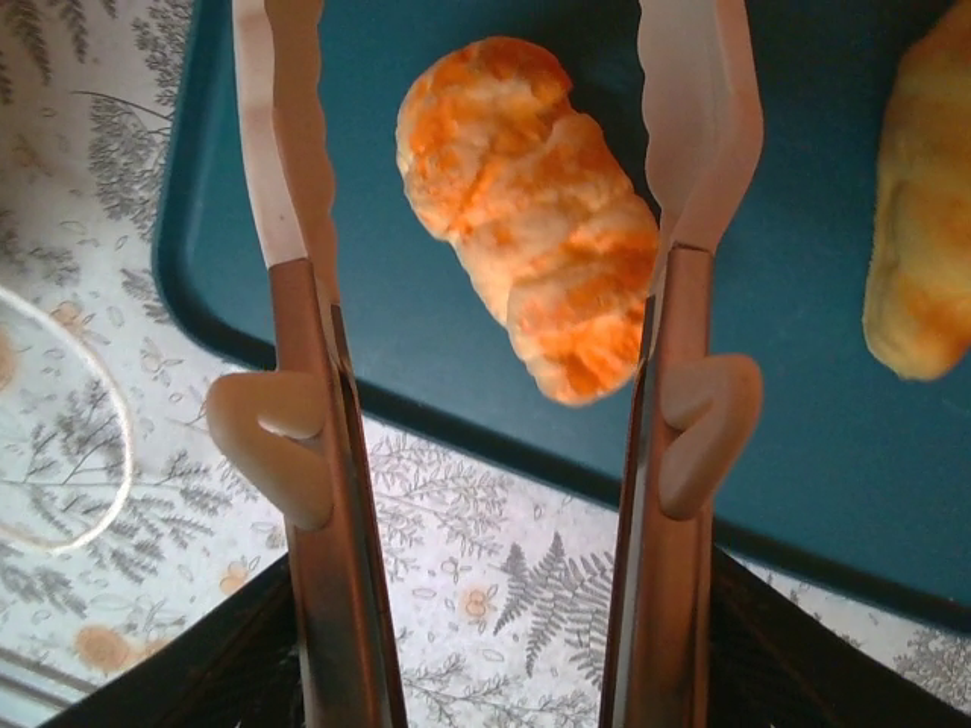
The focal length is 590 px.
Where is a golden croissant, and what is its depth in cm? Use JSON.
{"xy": [513, 178], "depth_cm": 16.7}
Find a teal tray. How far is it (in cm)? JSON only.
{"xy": [847, 493], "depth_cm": 23.0}
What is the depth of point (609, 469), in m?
0.238
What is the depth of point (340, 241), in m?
0.225
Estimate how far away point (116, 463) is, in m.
0.268
